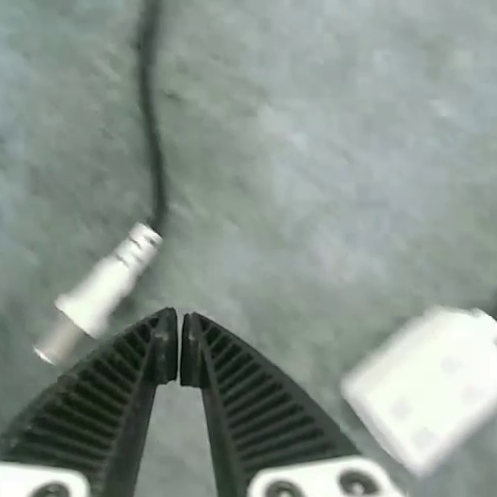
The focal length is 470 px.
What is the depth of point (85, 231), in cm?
17.3
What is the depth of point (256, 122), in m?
0.18
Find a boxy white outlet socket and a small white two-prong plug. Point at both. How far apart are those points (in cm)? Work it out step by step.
Boxy white outlet socket: at (432, 387), depth ≈ 15.8 cm
Small white two-prong plug: at (99, 291), depth ≈ 16.8 cm
Offset in the image plane ≈ 11.7 cm
Depth offset = 16.8 − 15.8 = 1.0 cm
Straight-line distance = √(offset in the image plane² + depth offset²) = √(11.7² + 1.0²) = 11.7 cm
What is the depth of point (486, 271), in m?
0.19
